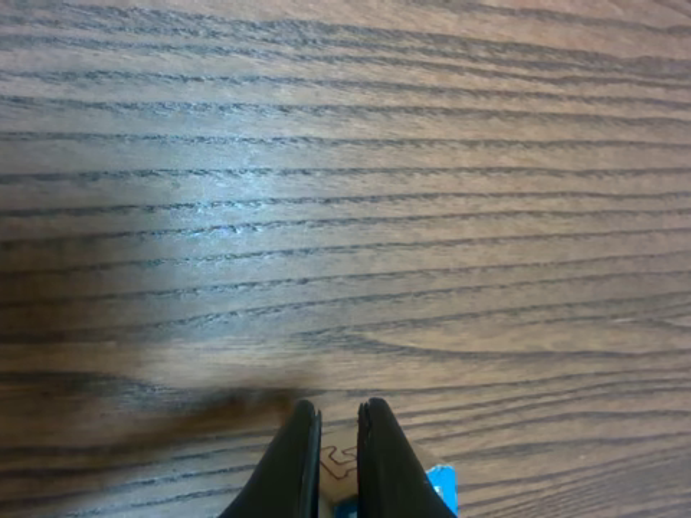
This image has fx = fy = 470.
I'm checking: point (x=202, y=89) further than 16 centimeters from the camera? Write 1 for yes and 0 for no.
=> 0
